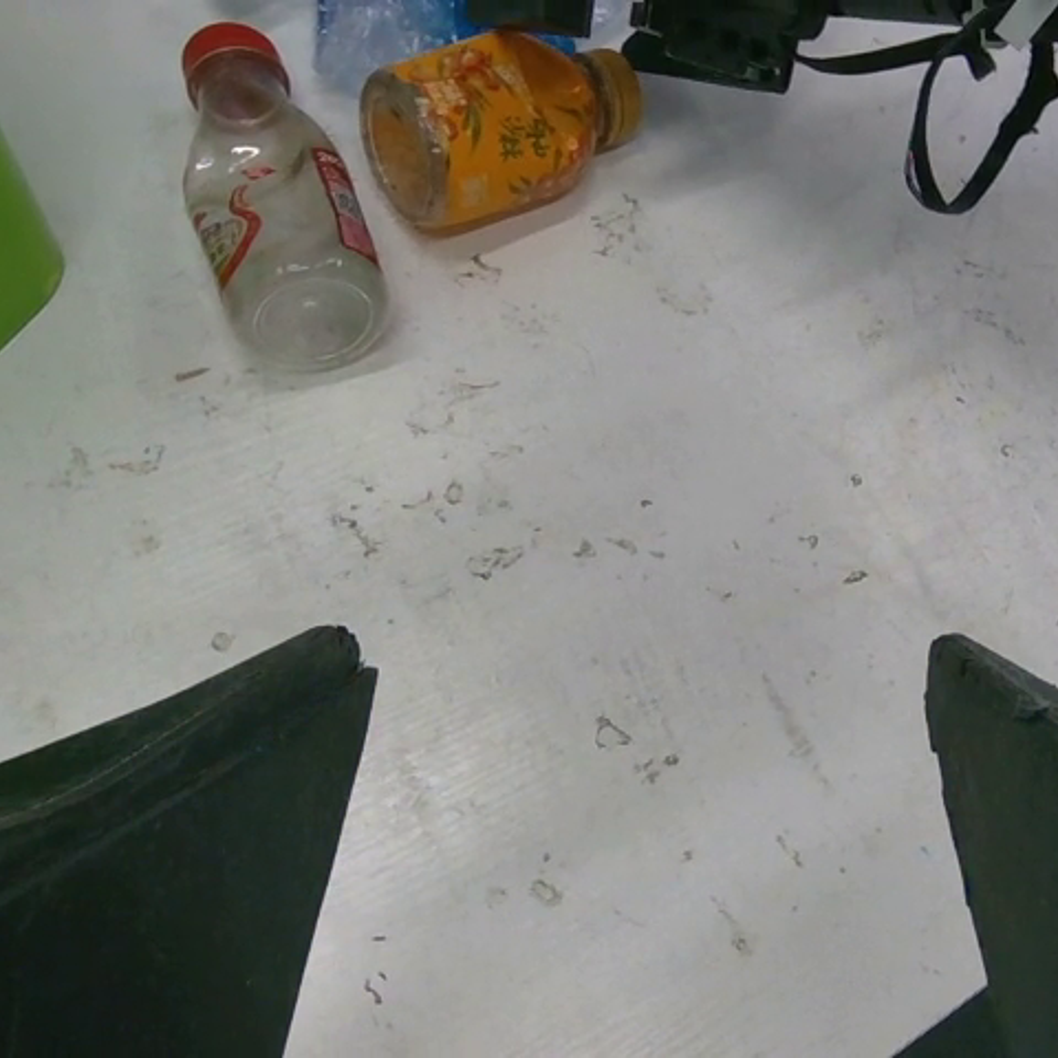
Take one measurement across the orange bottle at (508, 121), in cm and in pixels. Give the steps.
Actual span ≈ 12.5 cm
Endpoints: (371, 167), (636, 79)
Apparent span = √((636 − 371)² + (167 − 79)²) = 279 px
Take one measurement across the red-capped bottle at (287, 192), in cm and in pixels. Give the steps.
Actual span ≈ 6.0 cm
Endpoints: (192, 228), (347, 170)
Apparent span = √((347 − 192)² + (228 − 170)²) = 165 px
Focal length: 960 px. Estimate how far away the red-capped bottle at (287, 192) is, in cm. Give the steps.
Depth = focal length × actual span ÷ apparent span = 960 × 6.0 ÷ 165 = 34.9 cm
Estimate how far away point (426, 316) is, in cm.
40.0
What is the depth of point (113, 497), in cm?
34.7
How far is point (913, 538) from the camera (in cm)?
41.0
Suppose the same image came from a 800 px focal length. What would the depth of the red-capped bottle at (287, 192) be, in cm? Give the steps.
Depth = focal length × actual span ÷ apparent span = 800 × 6.0 ÷ 165 = 29.1 cm
